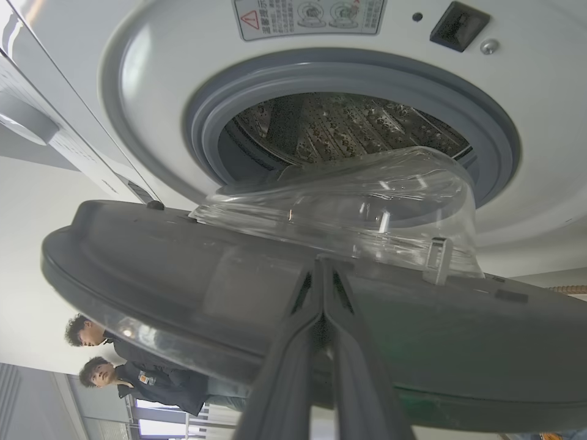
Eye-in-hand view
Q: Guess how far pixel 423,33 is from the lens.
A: 129 millimeters
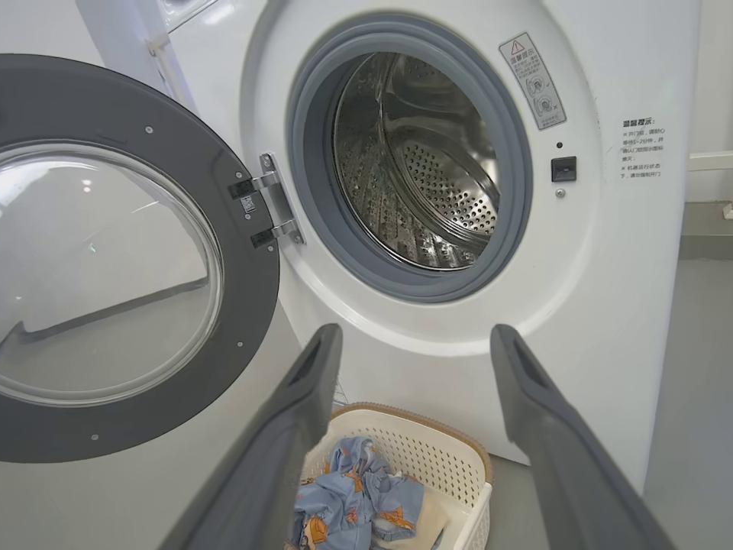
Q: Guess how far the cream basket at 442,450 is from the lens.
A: 502 millimeters
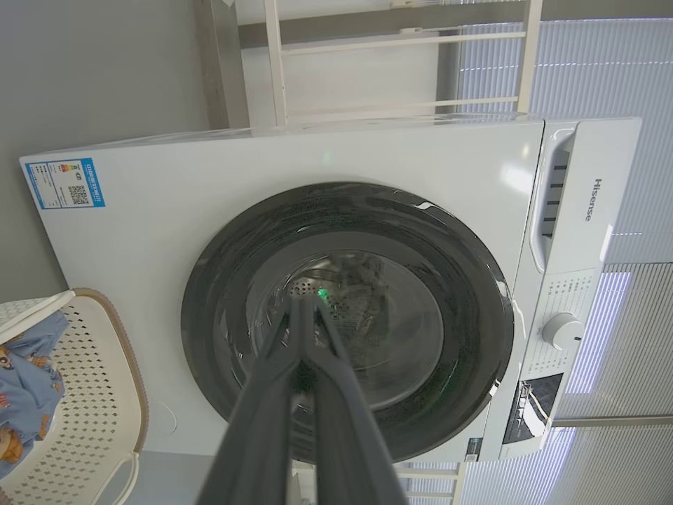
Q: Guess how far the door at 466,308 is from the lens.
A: 469 millimeters
